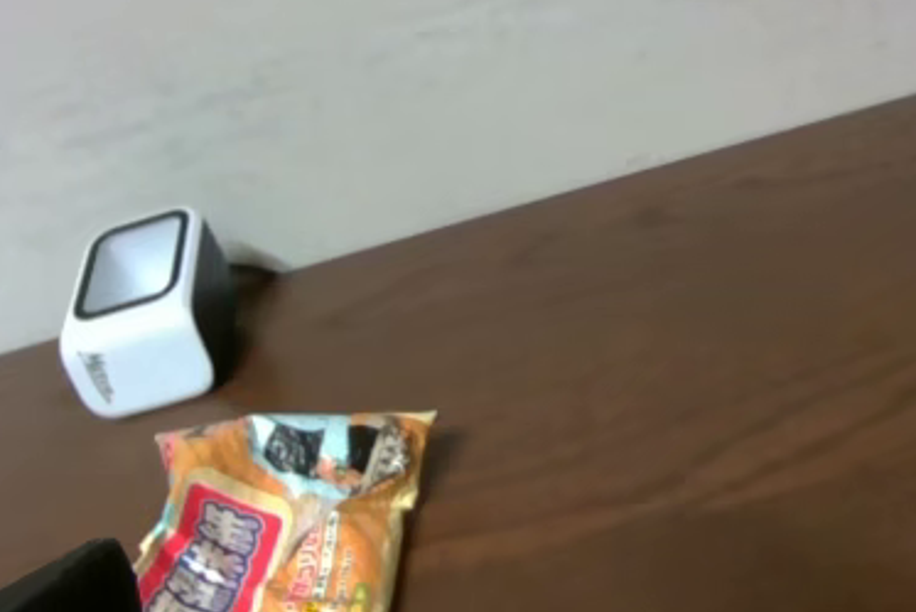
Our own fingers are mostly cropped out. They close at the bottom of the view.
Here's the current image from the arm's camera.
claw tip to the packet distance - 243 millimeters
